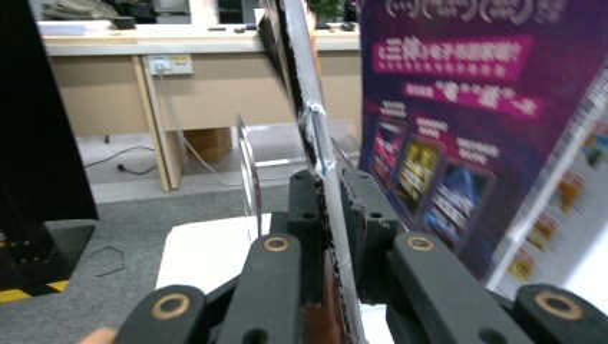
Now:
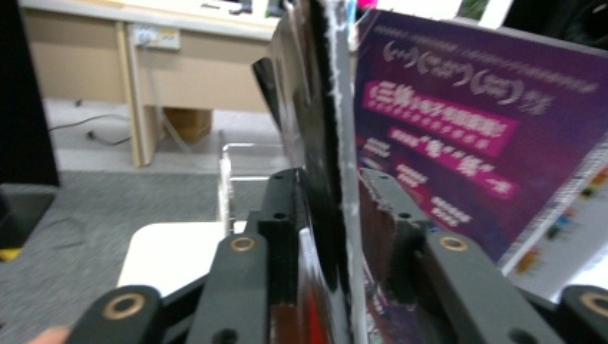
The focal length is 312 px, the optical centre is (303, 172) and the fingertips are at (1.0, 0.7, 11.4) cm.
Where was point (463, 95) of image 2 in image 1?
[471, 27]
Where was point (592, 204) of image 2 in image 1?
out of view
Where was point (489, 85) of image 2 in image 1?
[495, 7]
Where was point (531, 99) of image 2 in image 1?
[543, 9]
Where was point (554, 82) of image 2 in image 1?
out of view
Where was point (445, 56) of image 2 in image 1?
out of view
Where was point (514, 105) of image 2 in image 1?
[528, 20]
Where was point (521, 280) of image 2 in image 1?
[566, 217]
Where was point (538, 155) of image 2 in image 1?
[561, 62]
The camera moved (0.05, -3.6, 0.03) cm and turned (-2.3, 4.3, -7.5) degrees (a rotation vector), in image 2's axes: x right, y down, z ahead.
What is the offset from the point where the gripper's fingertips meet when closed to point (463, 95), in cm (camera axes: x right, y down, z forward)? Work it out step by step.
Match in image 1: (471, 27)
Lens distortion: small
Corrected for the turn = (471, 27) rotated by (2.3, -4.3, 7.5) degrees = (462, 39)
Shift in y = 39 − 95 = -56 px
Pixels from centre = 39 − 172 = -133 px
Depth = (focal length × move down − pixels from centre × move ahead) / shift = (312 × (-3.6) − (-133) × 0.03) / (-56) = (-1123.2 − (-3.99)) / (-56) = -1119.21 / (-56) = 20.0 cm
Right of the camera ≈ 10.4 cm
Down from the camera ≈ -5.0 cm
From the fingertips = (right, down, depth) − fingertips = (10.4, -5.0, 20.0) − (1.0, 0.7, 11.4) = (9.4, -5.7, 8.6) cm
Between the fingers? no
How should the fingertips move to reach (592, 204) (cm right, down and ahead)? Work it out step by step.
Match in image 1: out of view, so can't triangulate
Depth ≈ 19.4 cm
Right of the camera ≈ 18.2 cm
Down from the camera ≈ 2.0 cm
From the fingertips = (right, down, depth) − fingertips = (18.2, 2.0, 19.4) − (1.0, 0.7, 11.4) = (17.2, 1.3, 8.0) cm
Between the fingers? no
